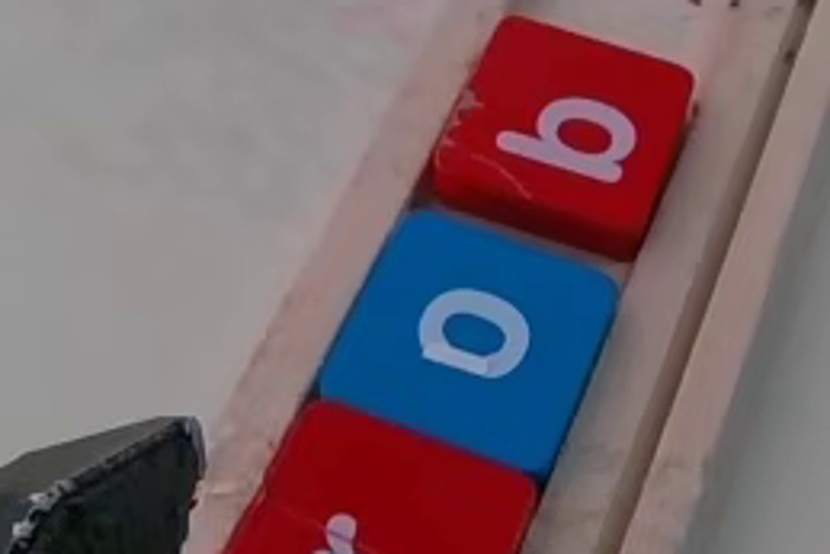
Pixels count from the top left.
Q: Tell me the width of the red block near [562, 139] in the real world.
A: 1.2 inches
